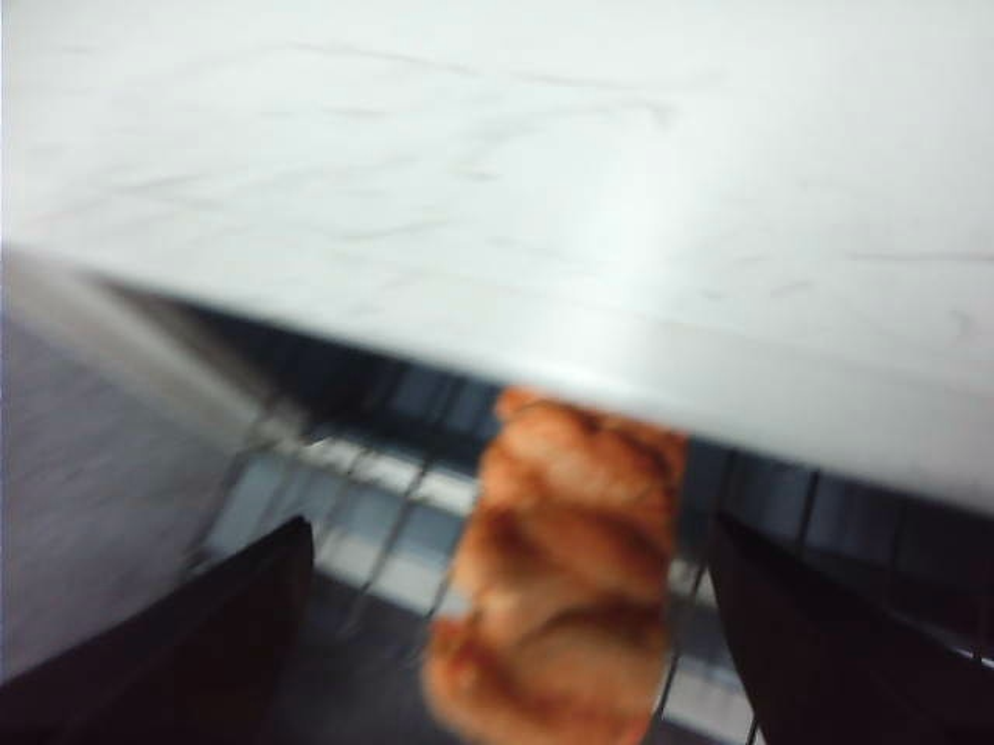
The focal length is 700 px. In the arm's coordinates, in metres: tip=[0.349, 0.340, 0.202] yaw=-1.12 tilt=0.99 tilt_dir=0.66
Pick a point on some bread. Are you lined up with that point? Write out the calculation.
Bread: at (566, 565)
Spot straight below the gripper: (569, 605)
Offset right in the image ≈ 0.000 m
Offset up in the image ≈ 0.009 m
Image right, in the arm's axes = (cos(yaw), sin(yaw)) = (cos(-1.12), sin(-1.12)) = (0.436, -0.900)
Image up, in the arm's axes = (-sin(yaw), cos(yaw)) = (0.900, 0.436)
Move = offset right · image right + offset up · image up = 0.000 · (0.436, -0.900) + 0.009 · (0.900, 0.436) = (0.008, 0.004) m
Target = tip + move = (0.349, 0.340) + (0.008, 0.004) = (0.357, 0.344) m
Distance to move = √(0.008² + 0.004²) = 0.009 m
Lined up (within 0.02 m)? 0.009 < 0.02, so yes
